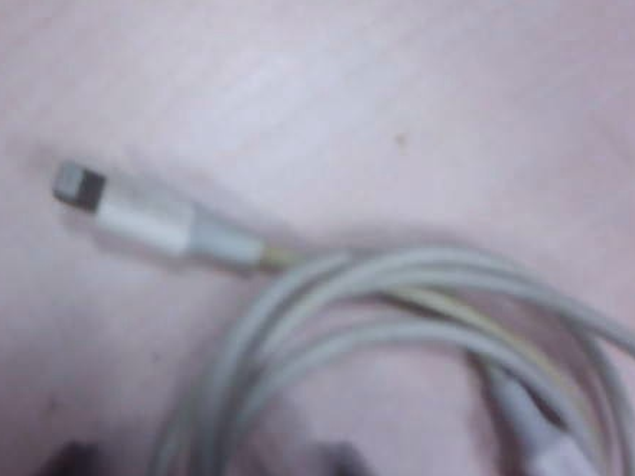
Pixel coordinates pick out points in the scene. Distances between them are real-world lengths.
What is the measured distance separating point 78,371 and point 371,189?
0.188 feet

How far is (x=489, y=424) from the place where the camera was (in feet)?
0.391

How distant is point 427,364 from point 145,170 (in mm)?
59

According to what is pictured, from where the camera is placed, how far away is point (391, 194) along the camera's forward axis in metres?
0.116

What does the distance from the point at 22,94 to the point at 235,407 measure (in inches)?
2.38

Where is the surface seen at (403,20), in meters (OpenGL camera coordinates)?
(0.015, 0.039, -0.117)

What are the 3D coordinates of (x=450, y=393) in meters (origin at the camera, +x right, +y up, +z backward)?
(0.023, -0.027, -0.118)

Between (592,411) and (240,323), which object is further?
(592,411)

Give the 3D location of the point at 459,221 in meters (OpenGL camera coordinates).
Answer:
(0.025, 0.003, -0.119)

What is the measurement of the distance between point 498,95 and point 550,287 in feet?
0.116

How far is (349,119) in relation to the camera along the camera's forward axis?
0.114 meters

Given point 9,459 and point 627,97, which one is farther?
point 627,97

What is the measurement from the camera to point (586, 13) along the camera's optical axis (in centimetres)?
12.4

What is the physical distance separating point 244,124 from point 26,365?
52mm

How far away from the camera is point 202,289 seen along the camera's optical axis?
4.26 inches

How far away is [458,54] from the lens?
11.9 cm

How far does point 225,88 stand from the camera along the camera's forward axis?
109mm

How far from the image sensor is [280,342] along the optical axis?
4.12 inches

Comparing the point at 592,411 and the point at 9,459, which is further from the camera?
the point at 592,411

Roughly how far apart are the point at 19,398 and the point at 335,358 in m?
0.051

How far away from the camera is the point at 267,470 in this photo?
110mm
